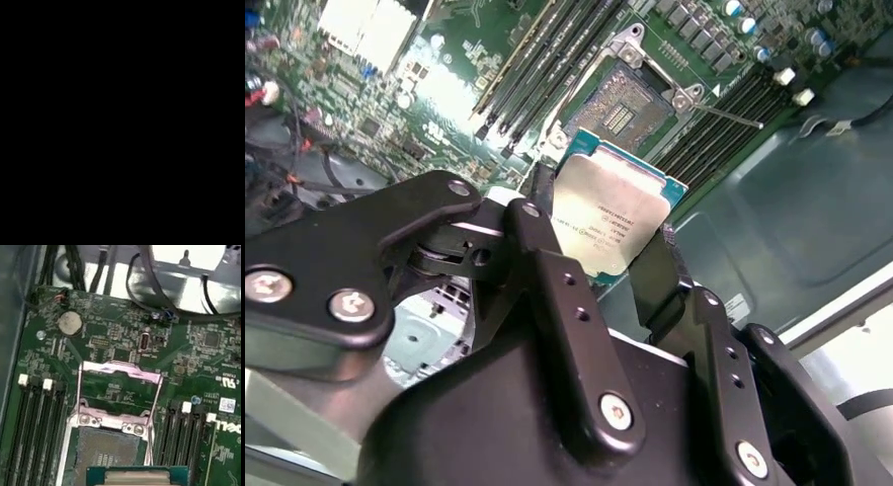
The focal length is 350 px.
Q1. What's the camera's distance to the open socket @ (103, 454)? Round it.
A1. Its depth is about 29 cm.

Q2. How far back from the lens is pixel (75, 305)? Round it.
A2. The depth is 30 cm.

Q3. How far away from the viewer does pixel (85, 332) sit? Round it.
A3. About 30 cm from the camera.

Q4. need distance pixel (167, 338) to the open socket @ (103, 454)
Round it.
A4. roughly 11 cm

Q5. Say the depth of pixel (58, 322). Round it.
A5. Close to 30 cm.

